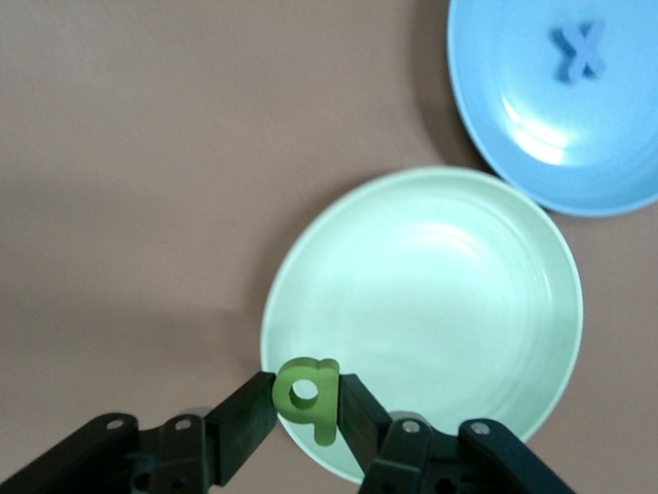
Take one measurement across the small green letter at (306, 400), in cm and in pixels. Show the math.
Real span ≈ 2.3 cm
Edges: (273, 399), (338, 402)
Apparent span = √((338 - 273)² + (402 - 399)²) = 65 px
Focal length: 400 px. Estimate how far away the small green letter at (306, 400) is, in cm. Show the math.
Distance from the camera = focal length × real span / apparent span = 400 × 2.3 / 65 = 14.2 cm
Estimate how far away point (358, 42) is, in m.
0.22
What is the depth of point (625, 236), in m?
0.27
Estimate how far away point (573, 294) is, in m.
0.24
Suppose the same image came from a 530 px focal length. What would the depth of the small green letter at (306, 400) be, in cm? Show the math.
Distance from the camera = focal length × real span / apparent span = 530 × 2.3 / 65 = 18.8 cm
